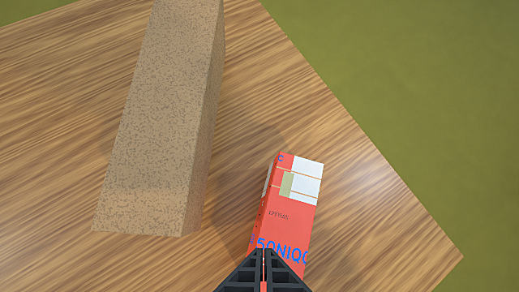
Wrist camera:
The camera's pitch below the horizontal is 72°.
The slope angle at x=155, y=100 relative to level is 0°.
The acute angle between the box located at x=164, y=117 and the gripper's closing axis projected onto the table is 87°.
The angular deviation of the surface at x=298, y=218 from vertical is 90°.
